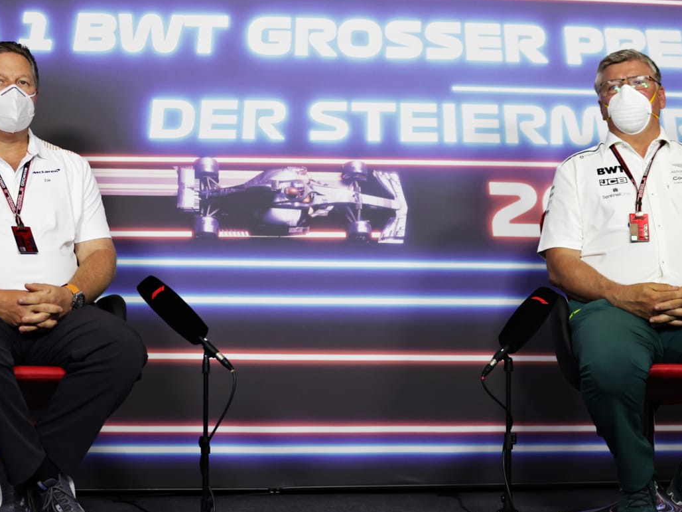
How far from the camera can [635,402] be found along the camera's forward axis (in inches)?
107

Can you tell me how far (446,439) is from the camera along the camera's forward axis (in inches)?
141

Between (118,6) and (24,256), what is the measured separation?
126 centimetres

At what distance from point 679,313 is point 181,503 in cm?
189

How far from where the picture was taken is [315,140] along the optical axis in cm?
363

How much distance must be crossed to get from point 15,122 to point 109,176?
0.61 metres

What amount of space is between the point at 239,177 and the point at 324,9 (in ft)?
2.62

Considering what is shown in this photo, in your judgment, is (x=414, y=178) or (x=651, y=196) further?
(x=414, y=178)

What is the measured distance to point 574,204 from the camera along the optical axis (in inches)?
122

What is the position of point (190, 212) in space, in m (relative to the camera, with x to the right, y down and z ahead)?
(-0.61, -0.18, 3.56)

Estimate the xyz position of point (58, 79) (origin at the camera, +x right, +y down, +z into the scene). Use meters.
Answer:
(-1.15, -0.72, 3.58)

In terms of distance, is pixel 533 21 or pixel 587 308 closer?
pixel 587 308

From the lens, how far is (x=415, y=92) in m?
3.68

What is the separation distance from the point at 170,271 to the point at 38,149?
74 centimetres

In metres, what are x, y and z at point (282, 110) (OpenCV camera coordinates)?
(-0.24, -0.60, 3.63)

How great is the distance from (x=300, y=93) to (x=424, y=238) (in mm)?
788

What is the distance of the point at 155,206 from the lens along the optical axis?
140 inches

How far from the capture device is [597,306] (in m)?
2.92

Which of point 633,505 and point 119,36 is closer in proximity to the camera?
point 633,505

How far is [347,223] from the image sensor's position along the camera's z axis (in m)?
3.62

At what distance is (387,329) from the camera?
3.60 metres
